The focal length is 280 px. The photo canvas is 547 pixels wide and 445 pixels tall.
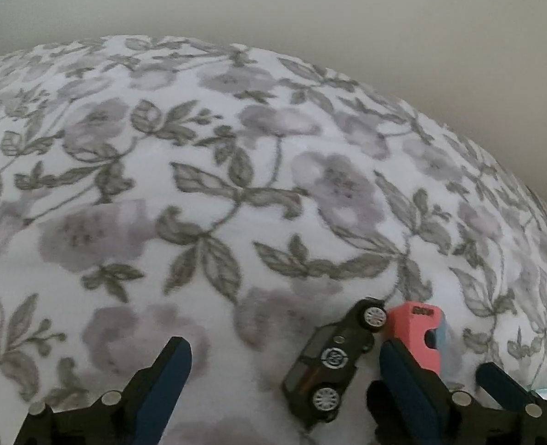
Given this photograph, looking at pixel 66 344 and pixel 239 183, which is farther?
pixel 239 183

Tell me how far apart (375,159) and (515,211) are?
8.72 inches

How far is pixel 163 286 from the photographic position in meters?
0.139

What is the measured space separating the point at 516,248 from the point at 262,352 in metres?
0.287

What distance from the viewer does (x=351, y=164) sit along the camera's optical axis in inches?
8.50

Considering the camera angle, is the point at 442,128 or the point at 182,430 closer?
the point at 182,430

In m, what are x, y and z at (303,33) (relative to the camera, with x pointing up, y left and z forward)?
(0.247, -0.035, 0.304)

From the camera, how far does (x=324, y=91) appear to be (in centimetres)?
27.4

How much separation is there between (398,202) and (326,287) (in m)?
0.100

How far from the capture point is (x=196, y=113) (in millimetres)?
218

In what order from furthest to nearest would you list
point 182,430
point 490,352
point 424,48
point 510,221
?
point 424,48, point 510,221, point 490,352, point 182,430

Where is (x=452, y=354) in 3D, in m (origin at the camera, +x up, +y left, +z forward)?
(-0.084, -0.121, 0.146)

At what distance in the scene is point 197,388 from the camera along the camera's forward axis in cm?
11.5

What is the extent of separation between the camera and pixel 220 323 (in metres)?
0.134

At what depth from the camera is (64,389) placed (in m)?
0.096

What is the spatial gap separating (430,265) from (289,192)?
0.371 feet

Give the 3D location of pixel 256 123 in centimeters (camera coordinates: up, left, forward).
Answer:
(8.1, 1.4, 22.2)

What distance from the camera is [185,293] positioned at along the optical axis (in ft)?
0.457

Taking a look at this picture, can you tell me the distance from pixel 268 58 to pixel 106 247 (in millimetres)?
271

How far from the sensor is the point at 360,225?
7.27 inches

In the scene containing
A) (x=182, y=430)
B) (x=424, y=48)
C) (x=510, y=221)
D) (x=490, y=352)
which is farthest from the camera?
(x=424, y=48)

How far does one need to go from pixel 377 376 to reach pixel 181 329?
11.0 cm

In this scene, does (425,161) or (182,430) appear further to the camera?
(425,161)
